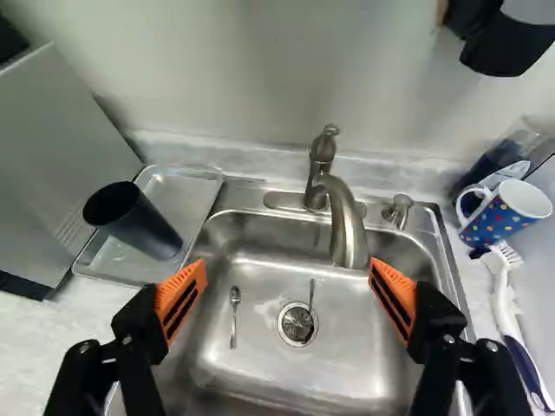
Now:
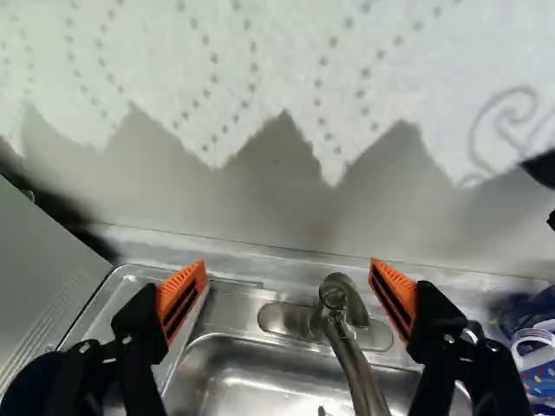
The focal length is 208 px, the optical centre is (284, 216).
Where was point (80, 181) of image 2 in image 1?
[117, 80]
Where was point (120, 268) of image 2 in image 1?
[150, 167]
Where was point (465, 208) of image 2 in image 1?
[418, 84]
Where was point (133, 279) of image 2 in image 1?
[160, 179]
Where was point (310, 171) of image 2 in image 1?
[302, 52]
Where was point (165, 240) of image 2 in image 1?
[185, 140]
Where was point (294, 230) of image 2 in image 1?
[291, 120]
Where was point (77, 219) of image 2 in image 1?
hidden
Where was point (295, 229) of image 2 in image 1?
[291, 119]
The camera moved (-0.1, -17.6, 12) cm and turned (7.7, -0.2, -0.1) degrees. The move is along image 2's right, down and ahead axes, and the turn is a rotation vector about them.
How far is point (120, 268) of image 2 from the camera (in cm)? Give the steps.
Same point in image 1: (150, 167)
Lens distortion: small
With the camera's turn undone = (150, 167) rotated by (-7.7, 0.2, 0.1) degrees = (154, 196)
Parallax in y = 196 - 268 = -72 px
Pixels from centre = 196 - 216 = -20 px
Depth = (focal length * move down - pixels from centre * move ahead) / parallax = (208 * (-17.6) - (-20) * 12) / (-72) = (-3660.8 - (-240)) / (-72) = -3420.8 / (-72) = 47.5 cm
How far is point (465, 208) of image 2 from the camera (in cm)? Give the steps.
Same point in image 1: (418, 84)
Lens distortion: small
With the camera's turn undone = (418, 84) rotated by (-7.7, 0.2, 0.1) degrees = (410, 120)
Parallax in y = 120 - 208 = -88 px
Pixels from centre = 120 - 216 = -96 px
Depth = (focal length * move down - pixels from centre * move ahead) / parallax = (208 * (-17.6) - (-96) * 12) / (-88) = (-3660.8 - (-1152)) / (-88) = -2508.8 / (-88) = 28.5 cm
